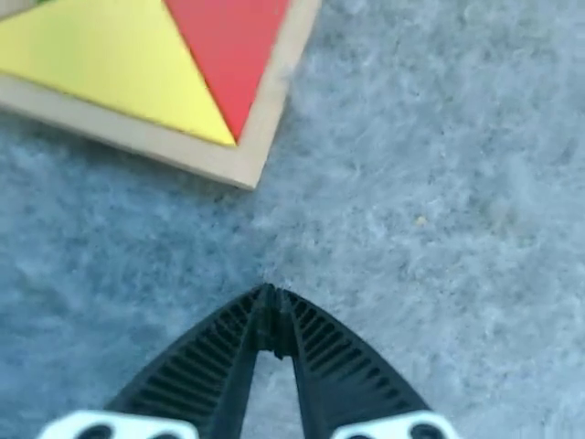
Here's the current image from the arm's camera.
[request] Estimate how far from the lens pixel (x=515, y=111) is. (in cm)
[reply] 15.2 centimetres
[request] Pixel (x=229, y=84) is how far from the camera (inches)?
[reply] 5.2 inches
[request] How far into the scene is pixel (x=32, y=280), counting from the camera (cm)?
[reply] 12.8 centimetres
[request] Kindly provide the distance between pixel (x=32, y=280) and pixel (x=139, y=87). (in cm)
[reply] 6.8 centimetres
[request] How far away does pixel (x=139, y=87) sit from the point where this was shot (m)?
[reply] 0.130 metres
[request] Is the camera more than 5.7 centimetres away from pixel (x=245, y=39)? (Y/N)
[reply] Y
